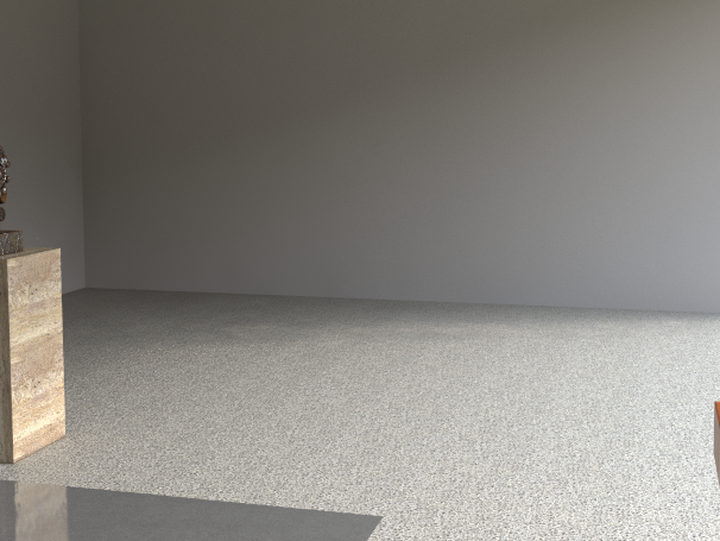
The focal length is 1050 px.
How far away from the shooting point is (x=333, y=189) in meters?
6.86

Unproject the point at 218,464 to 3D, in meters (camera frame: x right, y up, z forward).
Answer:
(-0.48, -0.65, 3.61)

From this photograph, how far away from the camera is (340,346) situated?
214 inches

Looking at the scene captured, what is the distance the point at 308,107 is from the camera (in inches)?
269

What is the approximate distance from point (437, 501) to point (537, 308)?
3396 millimetres

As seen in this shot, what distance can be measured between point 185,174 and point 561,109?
2544 millimetres

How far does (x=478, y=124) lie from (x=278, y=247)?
1.56 m

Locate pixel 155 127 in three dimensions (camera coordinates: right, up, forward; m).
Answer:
(-1.40, 0.97, 7.14)

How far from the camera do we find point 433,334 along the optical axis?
5.73 meters

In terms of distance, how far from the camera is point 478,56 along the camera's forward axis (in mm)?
6488

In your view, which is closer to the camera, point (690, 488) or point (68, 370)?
point (690, 488)

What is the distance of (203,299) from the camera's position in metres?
6.93

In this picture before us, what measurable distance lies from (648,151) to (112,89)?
359 centimetres

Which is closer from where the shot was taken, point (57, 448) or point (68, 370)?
point (57, 448)

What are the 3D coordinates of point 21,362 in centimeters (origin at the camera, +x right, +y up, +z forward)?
(-115, -31, 364)

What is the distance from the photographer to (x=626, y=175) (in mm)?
6346

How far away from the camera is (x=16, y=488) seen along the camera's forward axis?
3.39m

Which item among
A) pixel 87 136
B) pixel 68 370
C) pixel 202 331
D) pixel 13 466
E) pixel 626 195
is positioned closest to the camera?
pixel 13 466

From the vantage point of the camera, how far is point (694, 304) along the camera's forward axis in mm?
6346

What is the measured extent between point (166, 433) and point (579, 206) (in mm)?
3380

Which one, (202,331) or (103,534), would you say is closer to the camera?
(103,534)

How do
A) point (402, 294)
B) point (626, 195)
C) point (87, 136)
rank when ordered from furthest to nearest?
point (87, 136), point (402, 294), point (626, 195)

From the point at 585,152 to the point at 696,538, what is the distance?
3763mm
